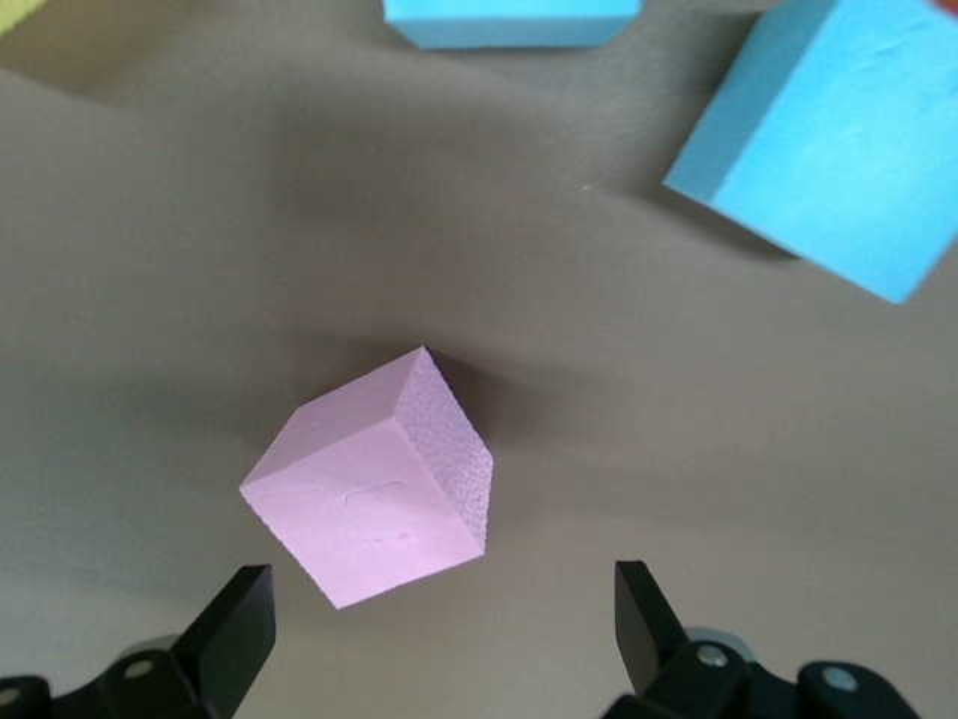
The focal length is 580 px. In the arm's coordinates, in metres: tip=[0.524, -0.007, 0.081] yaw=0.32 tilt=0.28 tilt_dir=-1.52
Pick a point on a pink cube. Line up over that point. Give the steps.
Pink cube: pixel (370, 486)
Spot straight below the gripper: (454, 516)
Gap right in the picture ≈ -0.026 m
Gap up in the picture ≈ 0.011 m
Picture right, in the arm's axes = (cos(yaw), sin(yaw)) = (cos(0.32), sin(0.32)) = (0.949, 0.315)
Picture up, in the arm's axes = (-sin(yaw), cos(yaw)) = (-0.315, 0.949)
Move = gap right · picture right + gap up · picture up = -0.026 · (0.949, 0.315) + 0.011 · (-0.315, 0.949) = (-0.028, 0.002) m
Goal = tip + move = (0.524, -0.007) + (-0.028, 0.002) = (0.496, -0.005) m
Length of the move = √((-0.028)² + 0.002²) = 0.028 m
Lined up before the move (within 0.02 m)? 0.028 ≥ 0.02, so no
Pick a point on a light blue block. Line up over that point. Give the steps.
Light blue block: pixel (824, 146)
Spot straight below the gripper: (454, 516)
Gap right in the picture ≈ 0.094 m
Gap up in the picture ≈ 0.112 m
Picture right, in the arm's axes = (cos(yaw), sin(yaw)) = (cos(0.32), sin(0.32)) = (0.949, 0.315)
Picture up, in the arm's axes = (-sin(yaw), cos(yaw)) = (-0.315, 0.949)
Move = gap right · picture right + gap up · picture up = 0.094 · (0.949, 0.315) + 0.112 · (-0.315, 0.949) = (0.054, 0.136) m
Goal = tip + move = (0.524, -0.007) + (0.054, 0.136) = (0.578, 0.129) m
Length of the move = √(0.054² + 0.136²) = 0.146 m
Lined up before the move (within 0.02 m)? 0.146 ≥ 0.02, so no
